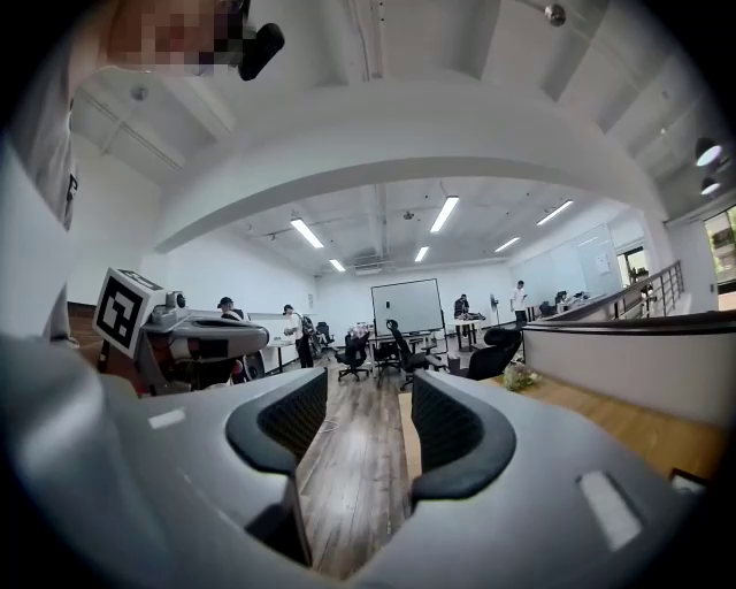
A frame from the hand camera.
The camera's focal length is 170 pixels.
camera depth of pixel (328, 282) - 5.86 metres
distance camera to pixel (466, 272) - 5.46 metres
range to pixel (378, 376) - 3.19 metres
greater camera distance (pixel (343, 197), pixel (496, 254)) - pixel (496, 254)
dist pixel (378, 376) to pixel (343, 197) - 3.58 metres
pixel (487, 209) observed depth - 3.87 metres
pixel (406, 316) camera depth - 2.99 metres
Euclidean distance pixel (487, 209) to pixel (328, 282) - 5.31 metres
